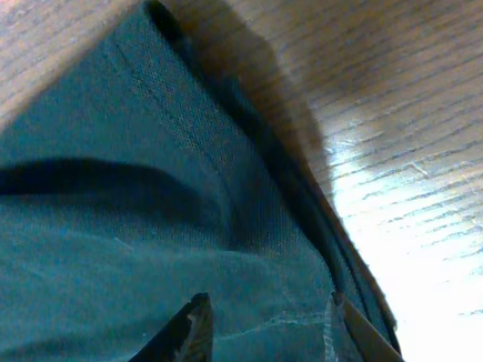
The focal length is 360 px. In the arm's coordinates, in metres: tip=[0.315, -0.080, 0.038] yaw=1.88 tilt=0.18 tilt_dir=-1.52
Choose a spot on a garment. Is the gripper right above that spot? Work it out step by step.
Garment: pixel (123, 209)
Spot straight below the gripper: (290, 243)
Error right in the picture ≈ -0.065 m
Error up in the picture ≈ 0.009 m
Picture right, in the arm's axes = (cos(yaw), sin(yaw)) = (cos(1.88), sin(1.88)) = (-0.304, 0.953)
Picture up, in the arm's axes = (-sin(yaw), cos(yaw)) = (-0.953, -0.304)
Move = error right × picture right + error up × picture up = -0.065 × (-0.304, 0.953) + 0.009 × (-0.953, -0.304) = (0.011, -0.065) m
Goal = tip + move = (0.315, -0.080) + (0.011, -0.065) = (0.326, -0.145) m
Distance to move = √(0.011² + (-0.065)²) = 0.066 m
Lined up (within 0.02 m)? 0.066 ≥ 0.02, so no
